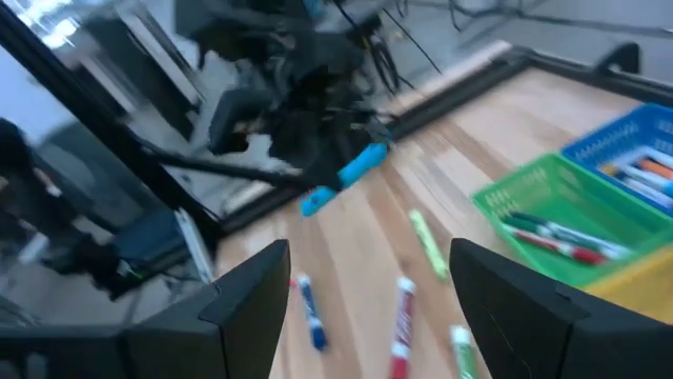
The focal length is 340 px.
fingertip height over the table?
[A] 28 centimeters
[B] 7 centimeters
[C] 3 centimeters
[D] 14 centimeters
A

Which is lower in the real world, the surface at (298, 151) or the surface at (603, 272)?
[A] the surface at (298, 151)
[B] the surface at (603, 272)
B

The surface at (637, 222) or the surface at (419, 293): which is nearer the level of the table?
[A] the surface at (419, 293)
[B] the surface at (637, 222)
A

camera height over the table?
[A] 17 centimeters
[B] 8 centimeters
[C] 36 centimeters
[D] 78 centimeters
C

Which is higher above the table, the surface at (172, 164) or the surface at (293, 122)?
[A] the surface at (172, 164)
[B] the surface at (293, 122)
B

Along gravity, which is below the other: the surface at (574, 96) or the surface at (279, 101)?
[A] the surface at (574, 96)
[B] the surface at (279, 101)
A

